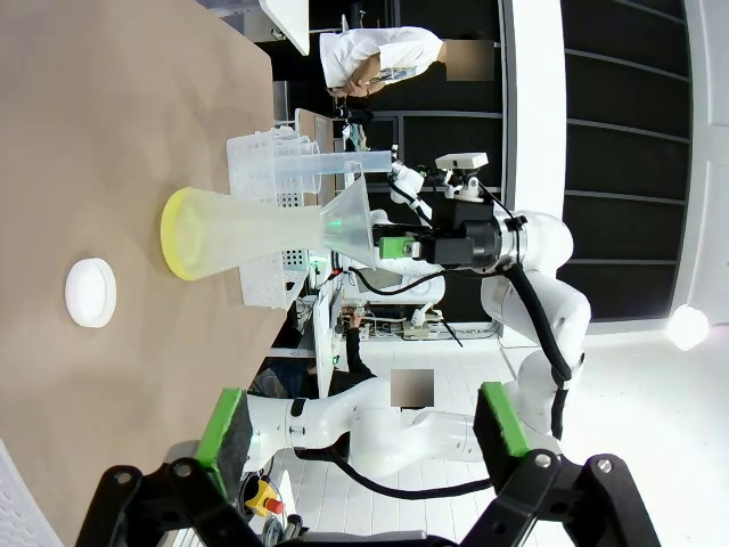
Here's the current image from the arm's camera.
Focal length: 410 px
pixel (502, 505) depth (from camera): 0.08 m
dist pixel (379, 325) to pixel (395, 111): 2.55 m
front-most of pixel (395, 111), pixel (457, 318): Pixel (395, 111)
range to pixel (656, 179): 4.19 m
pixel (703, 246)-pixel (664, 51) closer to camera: Pixel (664, 51)
